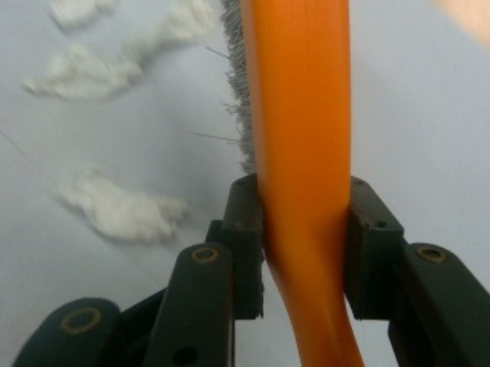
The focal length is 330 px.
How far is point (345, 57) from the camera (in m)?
0.07
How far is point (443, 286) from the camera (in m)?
0.06
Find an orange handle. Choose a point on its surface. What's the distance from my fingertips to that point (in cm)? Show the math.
Where the fingertips would meet: at (293, 202), depth ~ 11.2 cm
Orange handle: at (296, 29), depth ~ 7.1 cm
Ahead = object depth - fingertip depth = 7.1 - 11.2 = -4.1 cm
Right of the fingertips ~ -0.3 cm
Down from the fingertips ~ -3.9 cm
Distance = sqrt(ahead**2 + right**2 + down**2) = sqrt((-4.1)**2 + (-0.3)**2 + (-3.9)**2) = 5.7 cm
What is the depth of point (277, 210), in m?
0.08
